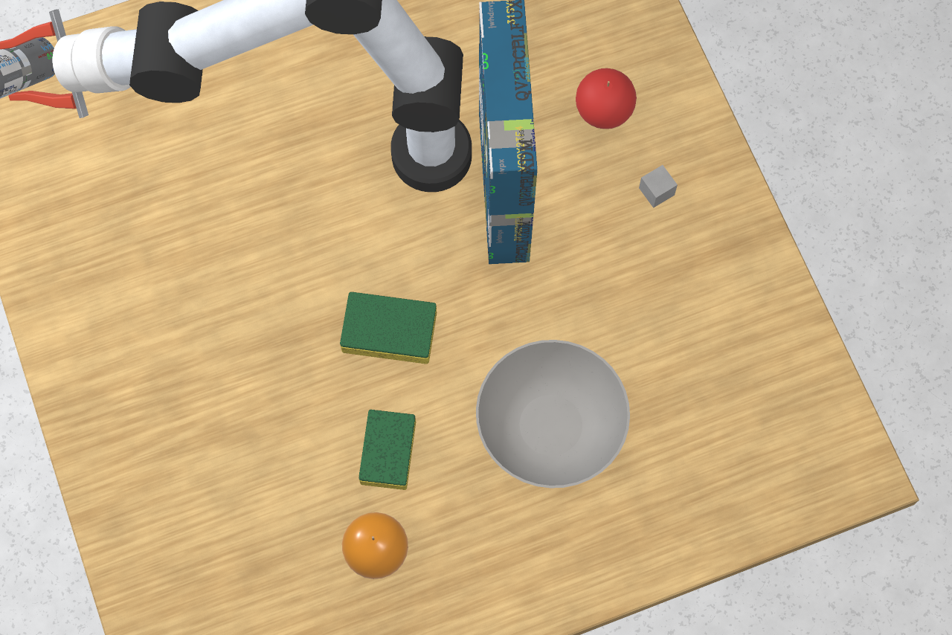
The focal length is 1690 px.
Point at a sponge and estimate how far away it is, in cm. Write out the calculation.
Location: (387, 449)
Edge pixels: (382, 486), (392, 412)
Apparent size = √((392 - 382)² + (486 - 412)²) = 75 px
Real size ≈ 8.9 cm
Depth = focal length × real size / apparent size = 1690 × 8.9 / 75 = 200.5 cm
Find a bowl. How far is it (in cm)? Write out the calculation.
Location: (552, 413)
Edge pixels: (476, 413), (629, 413)
Apparent size = 629 - 476 = 153 px
Real size ≈ 17.8 cm
Depth = focal length × real size / apparent size = 1690 × 17.8 / 153 = 196.6 cm
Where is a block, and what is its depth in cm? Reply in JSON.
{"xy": [657, 186], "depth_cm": 207.2}
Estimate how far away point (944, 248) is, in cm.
285.7
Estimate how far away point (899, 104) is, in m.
2.946
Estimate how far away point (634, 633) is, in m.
2.642
